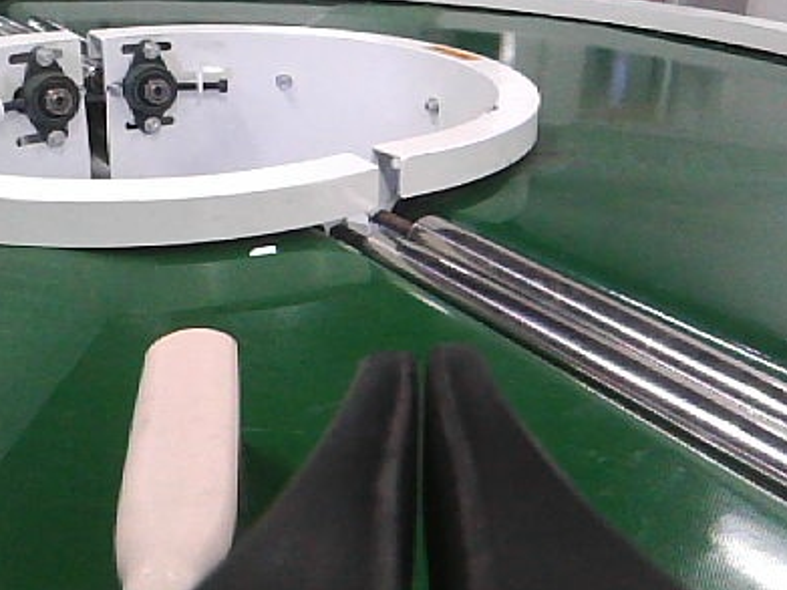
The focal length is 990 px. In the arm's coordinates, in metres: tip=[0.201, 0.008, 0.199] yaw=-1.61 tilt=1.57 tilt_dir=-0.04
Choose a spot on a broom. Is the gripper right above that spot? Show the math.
Broom: at (182, 470)
Going straight down, the gripper lands: below the picture
Offset right in the picture ≈ -0.068 m
Offset up in the picture ≈ 0.168 m
Picture right, in the arm's axes = (cos(yaw), sin(yaw)) = (cos(-1.61), sin(-1.61)) = (-0.039, -0.999)
Picture up, in the arm's axes = (-sin(yaw), cos(yaw)) = (0.999, -0.039)
Move = offset right × picture right + offset up × picture up = -0.068 × (-0.039, -0.999) + 0.168 × (0.999, -0.039) = (0.170, 0.061) m
Target = tip + move = (0.201, 0.008) + (0.170, 0.061) = (0.371, 0.069) m
Length of the move = √(0.170² + 0.061²) = 0.181 m
Lined up (within 0.02 m)? 0.181 ≥ 0.02, so no
